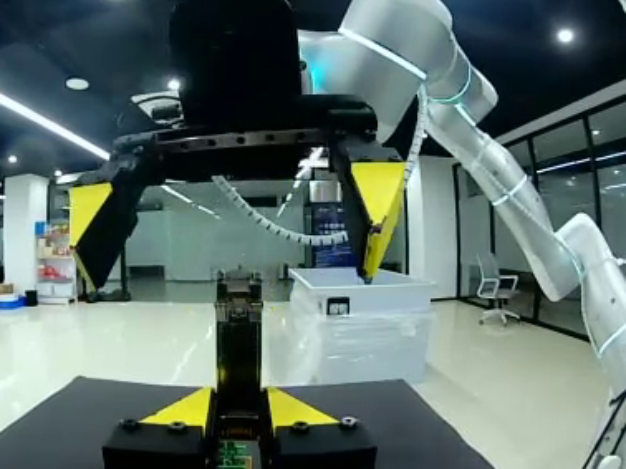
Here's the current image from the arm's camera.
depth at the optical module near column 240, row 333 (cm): 11
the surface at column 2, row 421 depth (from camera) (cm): 122
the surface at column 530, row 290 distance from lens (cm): 454
